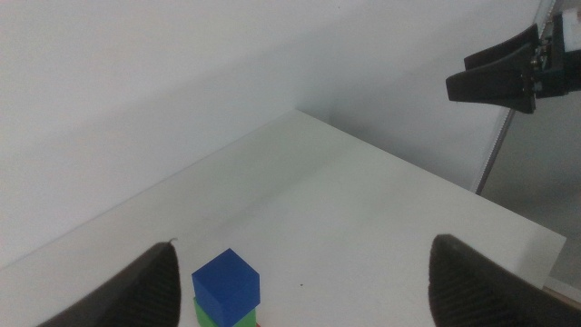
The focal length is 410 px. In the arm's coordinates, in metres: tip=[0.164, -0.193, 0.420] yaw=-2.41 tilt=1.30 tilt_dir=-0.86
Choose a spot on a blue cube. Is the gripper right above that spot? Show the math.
Blue cube: at (227, 283)
Where the gripper would land: below the picture
Gap right in the picture ≈ -0.062 m
Gap up in the picture ≈ 0.186 m
Picture right, in the arm's axes = (cos(yaw), sin(yaw)) = (cos(-2.41), sin(-2.41)) = (-0.744, -0.668)
Picture up, in the arm's axes = (-sin(yaw), cos(yaw)) = (0.668, -0.744)
Move = gap right · picture right + gap up · picture up = -0.062 · (-0.744, -0.668) + 0.186 · (0.668, -0.744) = (0.170, -0.097) m
New position = tip + move = (0.164, -0.193) + (0.170, -0.097) = (0.334, -0.290) m
Length of the move = √(0.170² + (-0.097)²) = 0.196 m
Lined up (within 0.02 m)? 0.196 ≥ 0.02, so no
